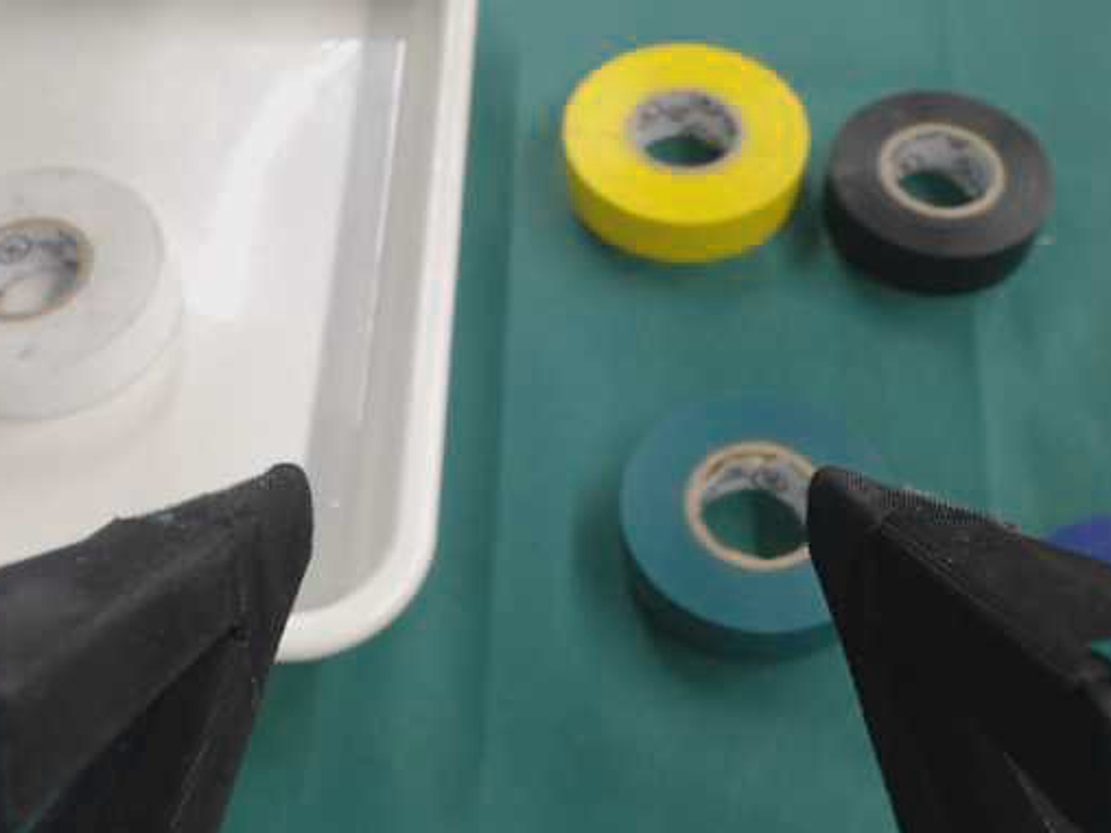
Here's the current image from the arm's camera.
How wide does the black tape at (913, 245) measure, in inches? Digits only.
2.5
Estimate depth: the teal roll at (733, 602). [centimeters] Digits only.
33.7
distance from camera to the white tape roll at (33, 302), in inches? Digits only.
15.8
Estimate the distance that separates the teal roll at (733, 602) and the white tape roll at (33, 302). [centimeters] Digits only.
21.8
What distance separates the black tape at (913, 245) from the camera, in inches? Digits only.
15.7
